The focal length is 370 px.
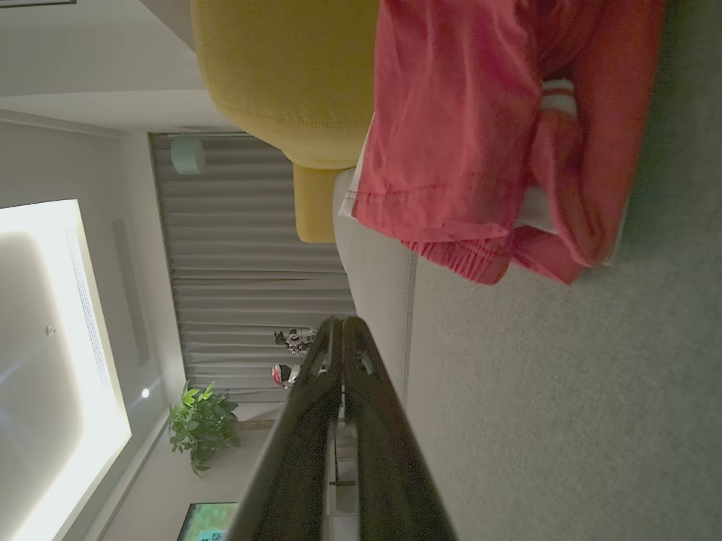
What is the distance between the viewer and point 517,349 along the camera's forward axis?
21.5cm

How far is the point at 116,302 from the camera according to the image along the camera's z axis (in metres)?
3.34

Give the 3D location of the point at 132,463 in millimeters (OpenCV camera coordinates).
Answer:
(-2230, 1882, 3327)

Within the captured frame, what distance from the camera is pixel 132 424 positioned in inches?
137.77

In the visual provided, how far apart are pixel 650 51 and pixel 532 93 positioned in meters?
0.04

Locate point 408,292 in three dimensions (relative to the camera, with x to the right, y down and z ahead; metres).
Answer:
(0.085, 0.041, 0.680)

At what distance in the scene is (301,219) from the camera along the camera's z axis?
3.04m

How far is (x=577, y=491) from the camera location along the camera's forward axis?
0.552ft

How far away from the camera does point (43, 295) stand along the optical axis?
244.6cm

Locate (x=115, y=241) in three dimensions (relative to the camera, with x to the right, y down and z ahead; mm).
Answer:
(-2301, -274, 3362)

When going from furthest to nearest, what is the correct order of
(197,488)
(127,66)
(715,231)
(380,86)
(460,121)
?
(197,488)
(127,66)
(380,86)
(460,121)
(715,231)

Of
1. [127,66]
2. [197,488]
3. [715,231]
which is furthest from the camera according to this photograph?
[197,488]

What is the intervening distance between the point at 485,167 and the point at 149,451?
4.46m

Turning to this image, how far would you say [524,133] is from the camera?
0.14m

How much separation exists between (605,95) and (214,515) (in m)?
3.50

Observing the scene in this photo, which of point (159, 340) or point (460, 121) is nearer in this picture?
point (460, 121)

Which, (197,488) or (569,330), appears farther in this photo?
(197,488)

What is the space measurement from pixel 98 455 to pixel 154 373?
121.9cm

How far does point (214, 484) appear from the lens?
3.11 m

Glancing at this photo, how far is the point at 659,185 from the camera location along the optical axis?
5.32 inches

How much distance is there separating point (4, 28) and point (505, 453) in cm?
246.4

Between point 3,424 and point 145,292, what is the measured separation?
191.1cm

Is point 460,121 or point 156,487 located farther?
point 156,487
